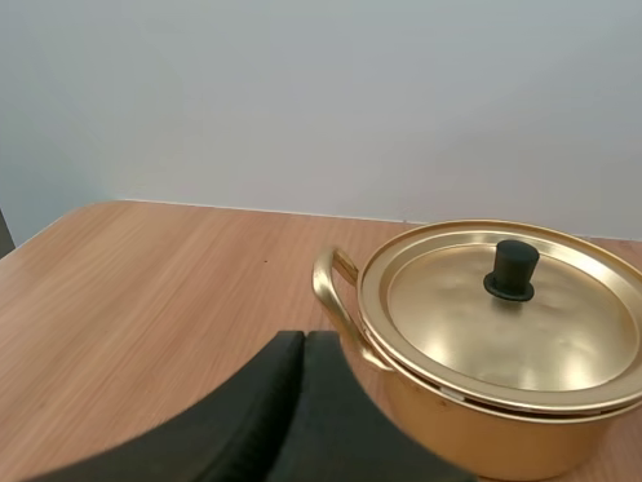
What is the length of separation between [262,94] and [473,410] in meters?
0.344

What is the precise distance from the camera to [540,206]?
459mm

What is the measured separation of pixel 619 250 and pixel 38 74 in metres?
0.571

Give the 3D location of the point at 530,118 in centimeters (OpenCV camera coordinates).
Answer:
(18.3, -10.7, 42.2)

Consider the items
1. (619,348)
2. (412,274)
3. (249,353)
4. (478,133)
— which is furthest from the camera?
(478,133)

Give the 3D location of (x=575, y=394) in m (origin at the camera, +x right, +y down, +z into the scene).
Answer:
(0.106, 0.064, 0.201)

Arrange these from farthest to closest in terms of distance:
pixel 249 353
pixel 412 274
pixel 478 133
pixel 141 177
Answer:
pixel 141 177 → pixel 478 133 → pixel 249 353 → pixel 412 274

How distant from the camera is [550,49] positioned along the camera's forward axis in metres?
0.393

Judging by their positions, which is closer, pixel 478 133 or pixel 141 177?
pixel 478 133

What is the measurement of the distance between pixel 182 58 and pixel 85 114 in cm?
12.2

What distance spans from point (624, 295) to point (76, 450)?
0.996 ft

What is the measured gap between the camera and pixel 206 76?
46.0 centimetres

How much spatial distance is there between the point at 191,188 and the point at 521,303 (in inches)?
14.52

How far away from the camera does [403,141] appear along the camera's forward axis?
45.5 centimetres

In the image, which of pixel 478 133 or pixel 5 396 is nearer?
pixel 5 396

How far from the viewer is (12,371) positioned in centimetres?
32.5

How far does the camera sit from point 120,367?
0.325 m

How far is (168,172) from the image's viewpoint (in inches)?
20.46

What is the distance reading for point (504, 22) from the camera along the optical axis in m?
0.390

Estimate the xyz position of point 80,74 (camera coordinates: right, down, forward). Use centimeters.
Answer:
(-22.5, -15.7, 48.3)

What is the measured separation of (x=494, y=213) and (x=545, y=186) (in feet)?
0.175

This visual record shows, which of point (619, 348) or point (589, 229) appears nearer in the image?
point (619, 348)

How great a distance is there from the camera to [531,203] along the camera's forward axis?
0.460 metres
